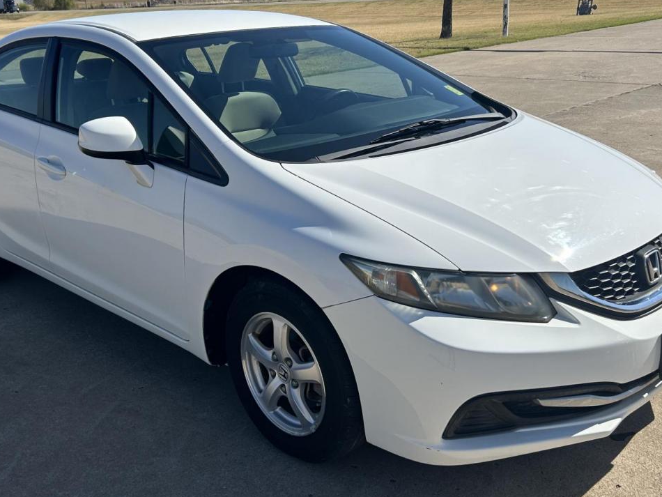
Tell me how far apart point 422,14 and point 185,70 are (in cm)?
5392

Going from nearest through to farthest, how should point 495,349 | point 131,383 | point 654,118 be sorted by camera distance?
1. point 495,349
2. point 131,383
3. point 654,118

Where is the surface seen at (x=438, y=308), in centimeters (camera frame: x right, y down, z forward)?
(35, 19, 250)

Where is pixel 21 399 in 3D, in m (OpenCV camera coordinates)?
(-1.46, 0.71, 3.64)

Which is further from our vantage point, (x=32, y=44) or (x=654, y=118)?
(x=654, y=118)

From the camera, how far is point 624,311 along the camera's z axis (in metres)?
2.62

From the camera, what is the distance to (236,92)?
3473 mm

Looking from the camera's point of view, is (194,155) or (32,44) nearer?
(194,155)

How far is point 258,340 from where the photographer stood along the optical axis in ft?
10.1

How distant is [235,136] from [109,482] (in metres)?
1.46

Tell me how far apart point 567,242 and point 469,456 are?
2.61ft

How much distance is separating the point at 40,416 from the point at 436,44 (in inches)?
747

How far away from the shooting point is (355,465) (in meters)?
3.06

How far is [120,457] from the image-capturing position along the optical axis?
316 cm

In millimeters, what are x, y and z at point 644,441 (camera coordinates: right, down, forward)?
(1248, 768, 3126)

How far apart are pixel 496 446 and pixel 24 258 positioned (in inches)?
118

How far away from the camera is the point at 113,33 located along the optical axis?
12.2 feet

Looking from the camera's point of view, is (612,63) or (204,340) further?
(612,63)

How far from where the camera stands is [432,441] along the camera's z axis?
2577 mm

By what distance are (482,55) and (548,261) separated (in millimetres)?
15246

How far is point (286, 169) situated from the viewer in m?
2.96

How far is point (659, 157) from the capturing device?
7.21m

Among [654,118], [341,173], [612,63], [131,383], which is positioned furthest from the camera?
[612,63]
